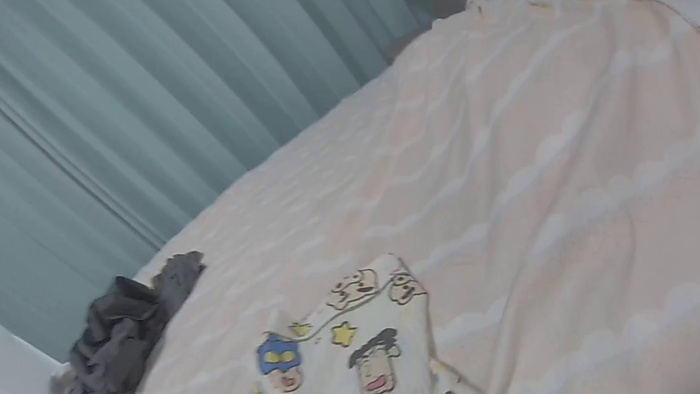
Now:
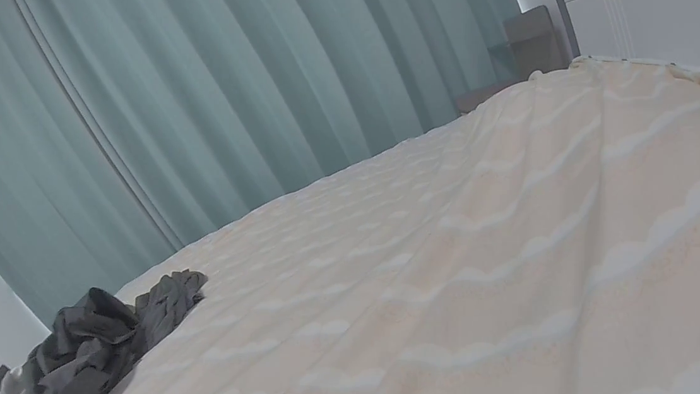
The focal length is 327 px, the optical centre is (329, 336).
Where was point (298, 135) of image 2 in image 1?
[248, 116]
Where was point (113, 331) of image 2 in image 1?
[139, 310]
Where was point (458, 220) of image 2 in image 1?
[387, 149]
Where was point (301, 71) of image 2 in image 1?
[237, 57]
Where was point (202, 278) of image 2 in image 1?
[199, 254]
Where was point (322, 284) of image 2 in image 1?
[302, 221]
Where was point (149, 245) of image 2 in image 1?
[132, 252]
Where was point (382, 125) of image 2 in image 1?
[322, 89]
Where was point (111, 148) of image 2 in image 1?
[76, 170]
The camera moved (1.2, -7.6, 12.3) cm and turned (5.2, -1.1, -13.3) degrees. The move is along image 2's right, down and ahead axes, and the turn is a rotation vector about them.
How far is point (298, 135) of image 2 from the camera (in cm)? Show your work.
In image 1: (248, 116)
Lens distortion: too large to triangulate
Depth ≈ 113.2 cm
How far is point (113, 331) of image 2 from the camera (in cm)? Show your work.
In image 1: (139, 310)
Lens distortion: too large to triangulate
Depth ≈ 49.7 cm
